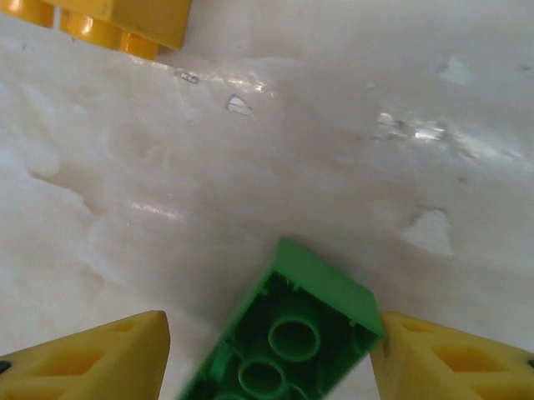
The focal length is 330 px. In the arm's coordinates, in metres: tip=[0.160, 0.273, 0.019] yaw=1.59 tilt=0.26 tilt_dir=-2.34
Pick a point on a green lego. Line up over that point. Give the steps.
Green lego: at (292, 342)
Where the gripper would land: (269, 327)
Offset right in the image ≈ 0.008 m
Offset up in the image ≈ 0.002 m
Image right, in the arm's axes = (cos(yaw), sin(yaw)) = (cos(1.59), sin(1.59)) = (-0.019, 1.000)
Image up, in the arm's axes = (-sin(yaw), cos(yaw)) = (-1.000, -0.019)
Move = offset right × image right + offset up × image up = 0.008 × (-0.019, 1.000) + 0.002 × (-1.000, -0.019) = (-0.002, 0.008) m
New position = tip + move = (0.160, 0.273) + (-0.002, 0.008) = (0.158, 0.281) m
Length of the move = √((-0.002)² + 0.008²) = 0.008 m
Lined up before moving (within 0.02 m)? 0.008 < 0.02, so yes
